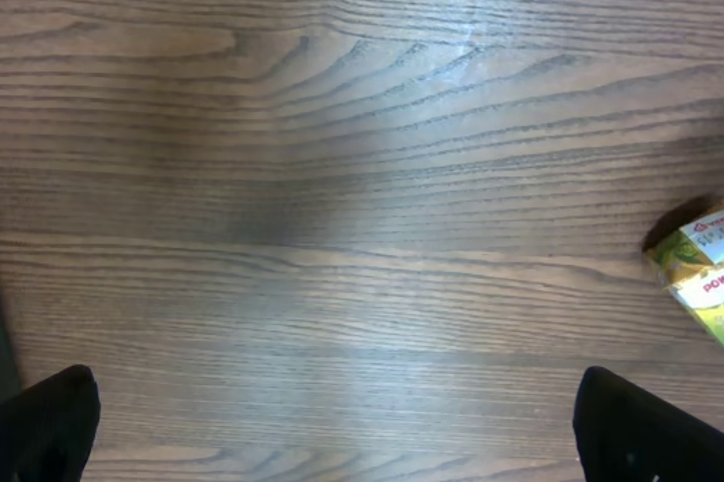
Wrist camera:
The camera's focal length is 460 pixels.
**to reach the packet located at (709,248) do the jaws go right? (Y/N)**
Y

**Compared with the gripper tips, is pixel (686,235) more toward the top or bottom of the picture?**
Pixel (686,235) is nearer the top of the picture than the gripper tips.

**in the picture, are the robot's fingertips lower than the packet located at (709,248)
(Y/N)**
Y.

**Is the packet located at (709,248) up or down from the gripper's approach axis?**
Shift down.

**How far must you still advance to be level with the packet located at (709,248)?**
Estimated 147 mm.

